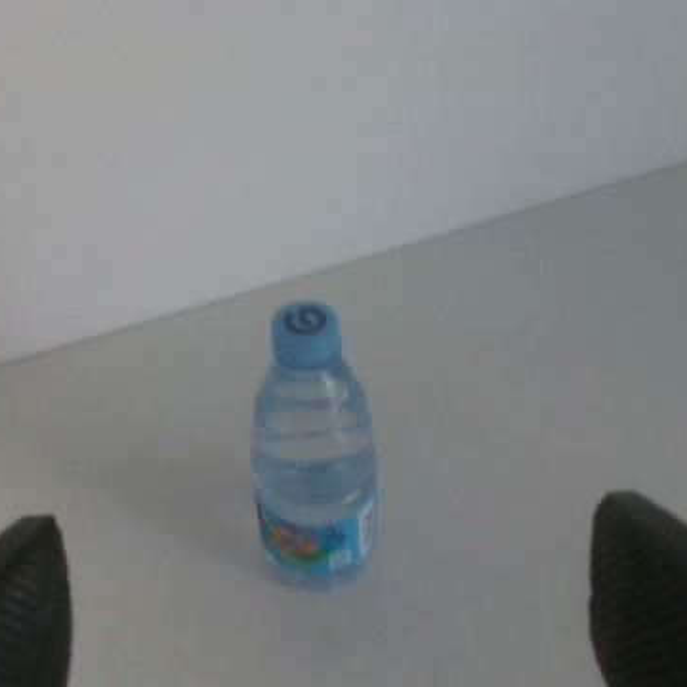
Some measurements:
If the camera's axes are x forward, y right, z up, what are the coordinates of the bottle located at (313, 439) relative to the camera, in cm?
41.7, -0.3, -4.5
